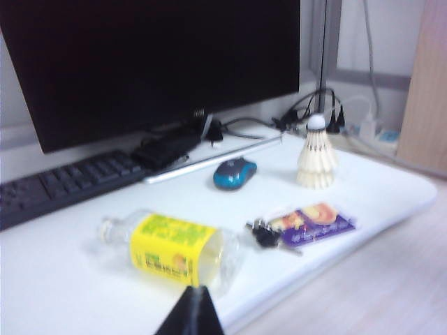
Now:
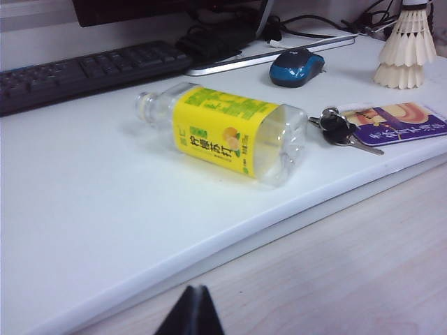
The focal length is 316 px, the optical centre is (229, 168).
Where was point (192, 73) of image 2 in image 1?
[147, 181]
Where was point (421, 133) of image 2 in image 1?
[330, 234]
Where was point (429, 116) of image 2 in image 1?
[337, 217]
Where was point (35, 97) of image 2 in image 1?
[1, 221]
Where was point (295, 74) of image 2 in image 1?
[233, 181]
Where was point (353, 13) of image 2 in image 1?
[281, 111]
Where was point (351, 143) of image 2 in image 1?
[278, 246]
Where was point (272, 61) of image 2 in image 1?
[214, 166]
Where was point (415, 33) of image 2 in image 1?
[319, 148]
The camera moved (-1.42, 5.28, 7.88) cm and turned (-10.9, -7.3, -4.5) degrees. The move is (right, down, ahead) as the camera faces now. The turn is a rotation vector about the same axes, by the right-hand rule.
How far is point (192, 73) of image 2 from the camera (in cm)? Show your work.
Match in image 1: (147, 181)
Lens distortion: small
Corrected for the turn = (147, 181) rotated by (10.9, 7.3, 4.5) degrees = (190, 116)
Shift in y = 116 - 73 = 43 px
Pixels from centre = 116 - 168 = -52 px
Depth = (focal length · move down - pixels from centre · move ahead) / shift = (316 · 5.28 - (-52) · 7.88) / 43 = (1668.48 - (-409.76)) / 43 = 2078.24 / 43 = 48.3 cm
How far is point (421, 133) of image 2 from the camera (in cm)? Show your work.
Match in image 1: (330, 234)
Lens distortion: small
Corrected for the turn = (330, 234) rotated by (10.9, 7.3, 4.5) degrees = (370, 184)
Shift in x = 370 - 421 = -51 px
Pixels from centre = 370 - 229 = 141 px
Depth = (focal length · move right - pixels from centre · move ahead) / shift = (316 · (-1.42) - 141 · 7.88) / (-51) = (-448.72 - 1111.08) / (-51) = -1559.8 / (-51) = 30.6 cm
